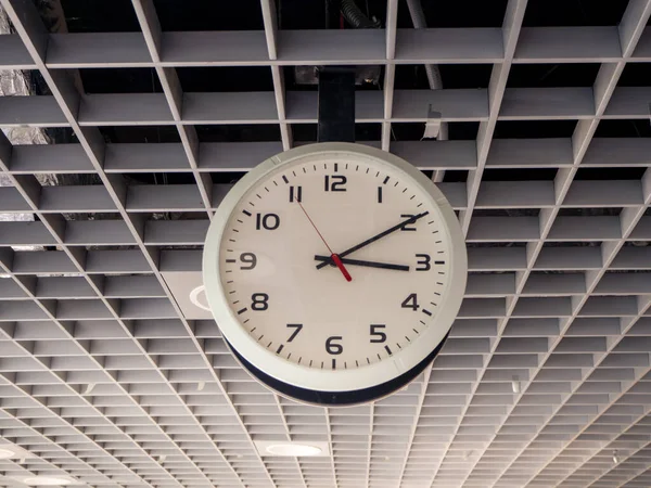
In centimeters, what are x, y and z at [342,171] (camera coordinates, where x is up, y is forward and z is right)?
(17, 166, 4)

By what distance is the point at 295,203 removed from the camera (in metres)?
1.65

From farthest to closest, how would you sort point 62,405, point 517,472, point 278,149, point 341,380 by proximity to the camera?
point 517,472 > point 62,405 > point 278,149 > point 341,380

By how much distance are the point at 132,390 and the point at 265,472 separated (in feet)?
7.68

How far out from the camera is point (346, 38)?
217cm

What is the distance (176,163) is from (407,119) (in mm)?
939

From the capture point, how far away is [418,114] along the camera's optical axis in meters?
2.45

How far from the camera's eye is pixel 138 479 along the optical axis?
25.0 feet

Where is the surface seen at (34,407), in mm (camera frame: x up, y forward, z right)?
(-1292, 5426, -2305)

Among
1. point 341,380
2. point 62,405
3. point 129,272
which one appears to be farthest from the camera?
point 62,405

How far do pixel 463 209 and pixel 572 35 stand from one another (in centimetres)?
99

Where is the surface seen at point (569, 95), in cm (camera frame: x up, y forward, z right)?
(53, 245, 87)

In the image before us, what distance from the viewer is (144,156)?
274cm

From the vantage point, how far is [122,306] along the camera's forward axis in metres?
4.00

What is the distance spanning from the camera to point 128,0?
7.50 feet

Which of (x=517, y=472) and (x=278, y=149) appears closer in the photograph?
(x=278, y=149)

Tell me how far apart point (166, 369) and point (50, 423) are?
70.9 inches

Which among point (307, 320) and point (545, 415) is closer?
point (307, 320)

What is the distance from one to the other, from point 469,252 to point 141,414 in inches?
132

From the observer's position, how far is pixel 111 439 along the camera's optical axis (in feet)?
20.5

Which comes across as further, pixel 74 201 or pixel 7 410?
pixel 7 410

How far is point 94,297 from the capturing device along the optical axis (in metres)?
3.77

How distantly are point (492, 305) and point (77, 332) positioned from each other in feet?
8.24
